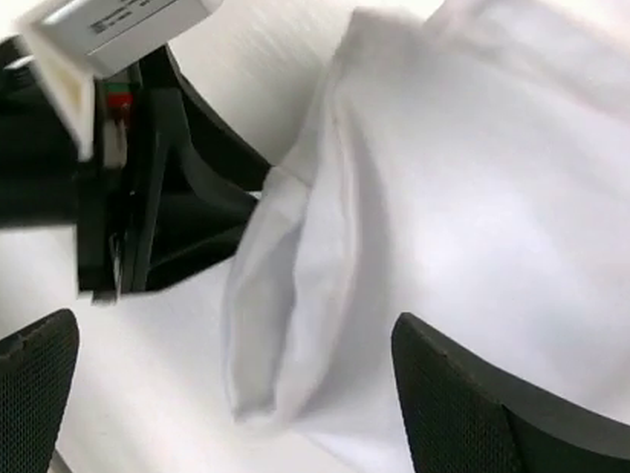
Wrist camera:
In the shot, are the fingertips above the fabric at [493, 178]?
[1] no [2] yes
[1]
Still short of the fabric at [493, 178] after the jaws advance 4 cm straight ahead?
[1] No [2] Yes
[2]
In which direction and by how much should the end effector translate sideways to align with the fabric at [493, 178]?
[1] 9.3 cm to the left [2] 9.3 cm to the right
[2]
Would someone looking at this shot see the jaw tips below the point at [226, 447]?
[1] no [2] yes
[1]
